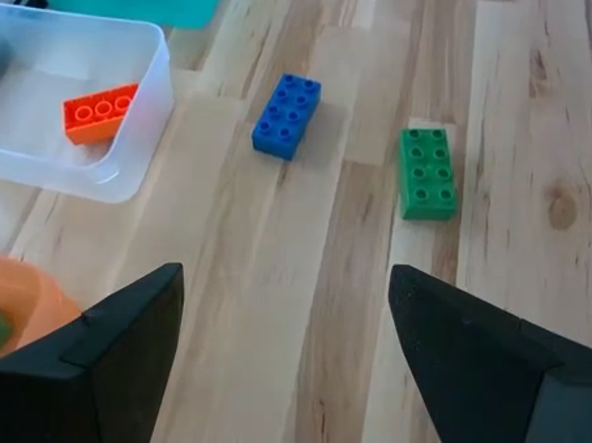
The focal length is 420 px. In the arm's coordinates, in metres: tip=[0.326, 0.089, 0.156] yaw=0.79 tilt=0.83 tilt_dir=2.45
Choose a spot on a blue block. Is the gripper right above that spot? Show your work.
Blue block: at (295, 98)
Where the gripper would land: (300, 367)
Offset right in the image ≈ 0.004 m
Offset up in the image ≈ 0.187 m
Image right, in the arm's axes = (cos(yaw), sin(yaw)) = (cos(0.79), sin(0.79)) = (0.704, 0.710)
Image up, in the arm's axes = (-sin(yaw), cos(yaw)) = (-0.710, 0.704)
Move = offset right * image right + offset up * image up = 0.004 * (0.704, 0.710) + 0.187 * (-0.710, 0.704) = (-0.130, 0.134) m
Goal = tip + move = (0.326, 0.089) + (-0.130, 0.134) = (0.196, 0.223) m
Length of the move = sqrt((-0.130)^2 + 0.134^2) = 0.187 m
Lined up (within 0.02 m)? 0.187 >= 0.02, so no
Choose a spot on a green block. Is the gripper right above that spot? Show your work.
Green block: at (425, 168)
Where the gripper would land: (300, 367)
Offset right in the image ≈ 0.090 m
Offset up in the image ≈ 0.123 m
Image right, in the arm's axes = (cos(yaw), sin(yaw)) = (cos(0.79), sin(0.79)) = (0.704, 0.710)
Image up, in the arm's axes = (-sin(yaw), cos(yaw)) = (-0.710, 0.704)
Move = offset right * image right + offset up * image up = 0.090 * (0.704, 0.710) + 0.123 * (-0.710, 0.704) = (-0.024, 0.150) m
Goal = tip + move = (0.326, 0.089) + (-0.024, 0.150) = (0.302, 0.239) m
Length of the move = sqrt((-0.024)^2 + 0.150^2) = 0.152 m
Lined up (within 0.02 m)? 0.152 >= 0.02, so no
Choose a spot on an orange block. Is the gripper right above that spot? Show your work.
Orange block: at (94, 111)
Where the gripper would land: (300, 367)
Offset right in the image ≈ -0.153 m
Offset up in the image ≈ 0.189 m
Image right, in the arm's axes = (cos(yaw), sin(yaw)) = (cos(0.79), sin(0.79)) = (0.704, 0.710)
Image up, in the arm's axes = (-sin(yaw), cos(yaw)) = (-0.710, 0.704)
Move = offset right * image right + offset up * image up = -0.153 * (0.704, 0.710) + 0.189 * (-0.710, 0.704) = (-0.242, 0.024) m
Goal = tip + move = (0.326, 0.089) + (-0.242, 0.024) = (0.084, 0.113) m
Length of the move = sqrt((-0.242)^2 + 0.024^2) = 0.243 m
Lined up (within 0.02 m)? 0.243 >= 0.02, so no
